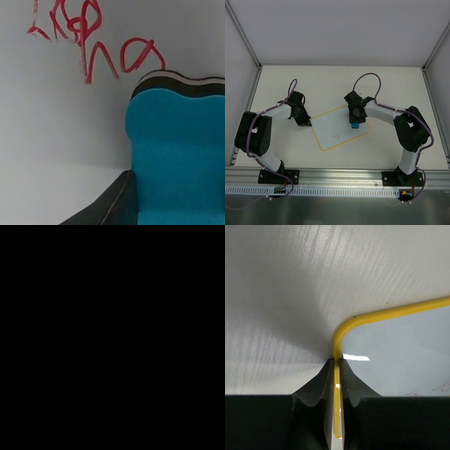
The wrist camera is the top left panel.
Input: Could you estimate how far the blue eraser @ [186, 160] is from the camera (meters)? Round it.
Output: about 0.14 meters
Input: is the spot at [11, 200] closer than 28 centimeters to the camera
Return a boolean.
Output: true
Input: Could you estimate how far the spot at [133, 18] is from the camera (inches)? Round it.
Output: about 6 inches
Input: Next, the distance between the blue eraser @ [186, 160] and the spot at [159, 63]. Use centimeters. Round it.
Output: about 4 centimeters
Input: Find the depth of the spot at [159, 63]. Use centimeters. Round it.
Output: about 15 centimeters
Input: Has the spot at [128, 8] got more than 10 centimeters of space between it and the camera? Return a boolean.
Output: true
